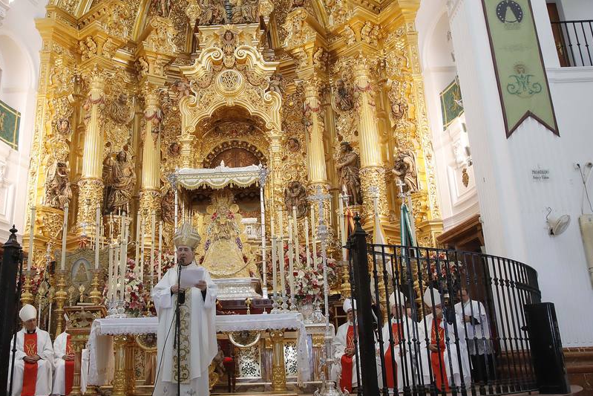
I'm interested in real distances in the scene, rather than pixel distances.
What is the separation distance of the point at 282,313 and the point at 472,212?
5.50 metres

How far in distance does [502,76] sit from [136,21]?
9543mm

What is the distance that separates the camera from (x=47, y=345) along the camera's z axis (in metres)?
8.45

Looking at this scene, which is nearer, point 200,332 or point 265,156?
point 200,332

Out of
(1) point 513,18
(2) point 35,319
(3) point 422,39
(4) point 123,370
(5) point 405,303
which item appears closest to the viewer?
(5) point 405,303

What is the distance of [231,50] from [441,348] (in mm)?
10665

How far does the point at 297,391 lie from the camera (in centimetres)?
771

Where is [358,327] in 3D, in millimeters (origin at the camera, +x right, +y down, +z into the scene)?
(571, 1202, 5692)

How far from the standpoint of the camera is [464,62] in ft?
34.5

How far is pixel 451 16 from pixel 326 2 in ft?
14.8

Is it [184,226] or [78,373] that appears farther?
[78,373]

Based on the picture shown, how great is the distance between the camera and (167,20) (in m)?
14.9

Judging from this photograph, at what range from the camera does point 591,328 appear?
8923 millimetres

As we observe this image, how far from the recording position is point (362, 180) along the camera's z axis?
1360 cm

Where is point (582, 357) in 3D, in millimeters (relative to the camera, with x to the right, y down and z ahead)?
(3811, 2128, 8425)

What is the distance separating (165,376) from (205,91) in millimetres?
9781

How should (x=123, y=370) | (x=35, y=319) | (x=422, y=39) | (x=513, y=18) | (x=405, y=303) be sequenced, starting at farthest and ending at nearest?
1. (x=422, y=39)
2. (x=513, y=18)
3. (x=35, y=319)
4. (x=123, y=370)
5. (x=405, y=303)

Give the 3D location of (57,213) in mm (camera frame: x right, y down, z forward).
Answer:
(-5175, 339, 12592)

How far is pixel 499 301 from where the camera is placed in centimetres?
688

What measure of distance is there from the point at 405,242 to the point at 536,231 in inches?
103

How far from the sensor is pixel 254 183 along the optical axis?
14.0 metres

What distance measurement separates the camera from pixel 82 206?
42.5 ft

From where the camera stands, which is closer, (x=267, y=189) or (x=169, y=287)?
(x=169, y=287)
